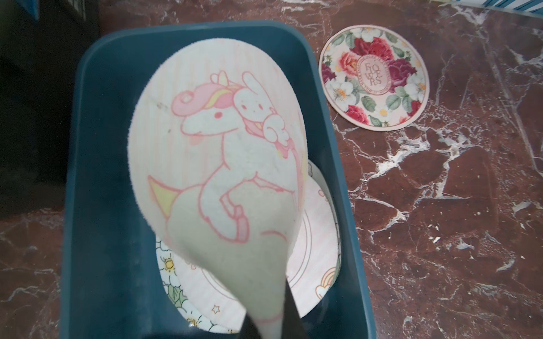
Please verify whether the lens is less than 3 cm from the pale pink unicorn coaster located at x=217, y=140. Write 1 for yes and 0 for no.
0
Quick one: depth of the point at x=68, y=321? Measure in centimeters. No need to be exact.
About 15 cm
Which is more close to camera, the point at x=70, y=59 or the point at x=327, y=32?
The point at x=70, y=59
